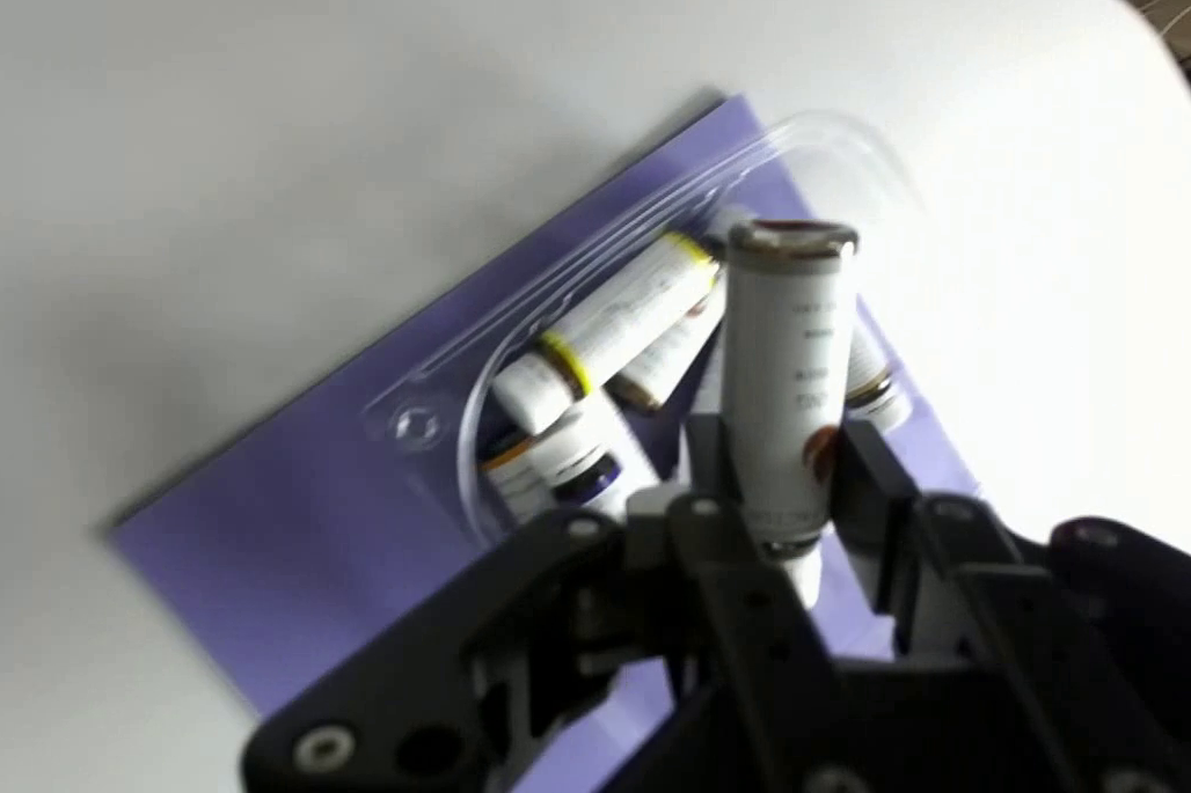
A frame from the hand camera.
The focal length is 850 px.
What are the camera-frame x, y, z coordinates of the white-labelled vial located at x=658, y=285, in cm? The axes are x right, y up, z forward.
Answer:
(0.9, 2.9, 26.1)
